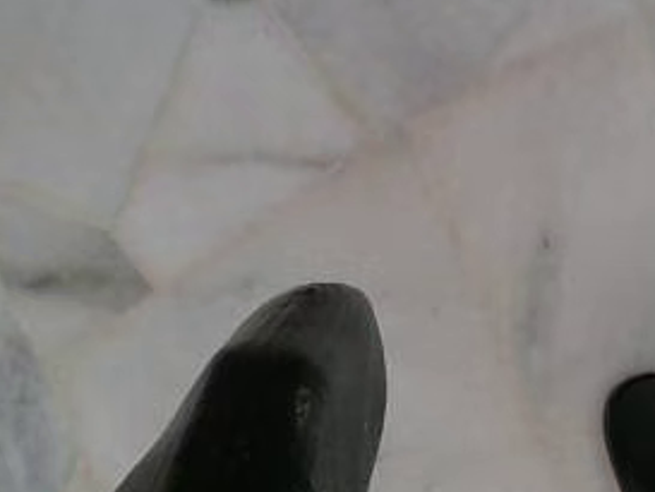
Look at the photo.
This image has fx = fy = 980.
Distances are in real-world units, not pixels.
Work out how far pixel (341, 327) is from pixel (44, 178).
Answer:
757 millimeters
From the camera, how far is pixel (469, 481)?
Answer:
691 millimeters
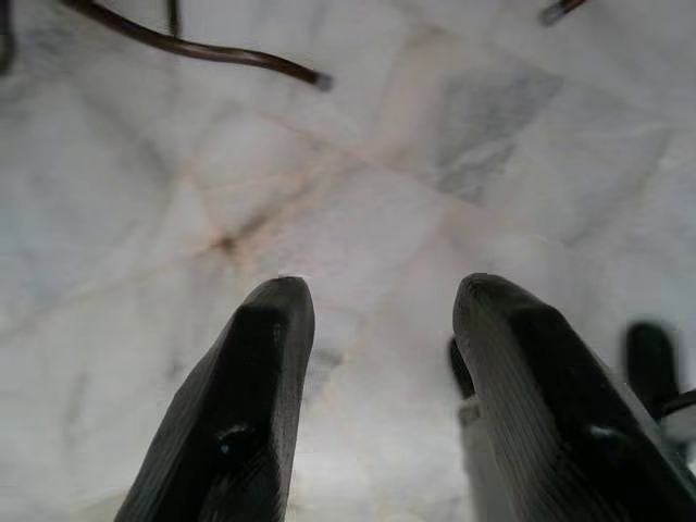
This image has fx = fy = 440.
Work out how far pixel (211, 112) is from pixel (616, 75).
Answer:
730 millimeters
From the camera, how far is pixel (639, 337)?
Answer:
640 millimeters
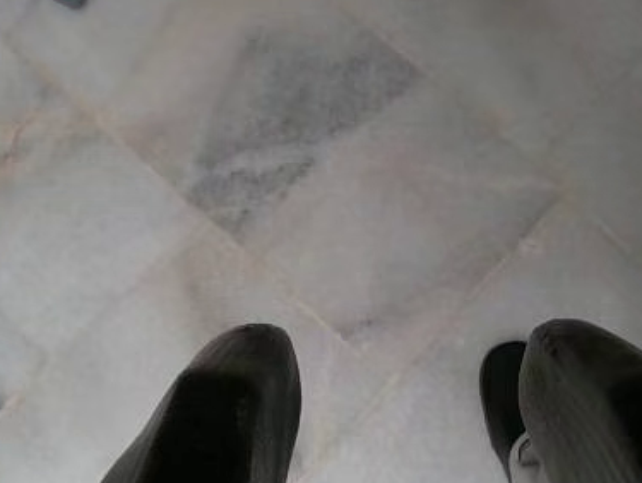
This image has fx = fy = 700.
Work out how far pixel (129, 86) is from pixel (372, 437).
Answer:
456 millimeters
From the camera, how far is pixel (293, 137)?
Answer:
732 millimeters
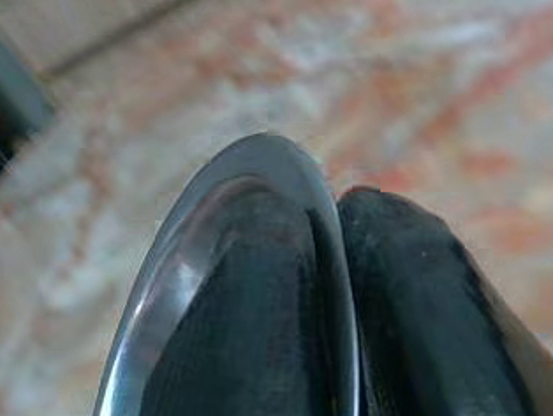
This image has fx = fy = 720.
Work out how far pixel (407, 0) is from pixel (340, 48).
Answer:
64 millimeters
From the camera, how far is pixel (339, 258)?
Answer:
81 millimeters
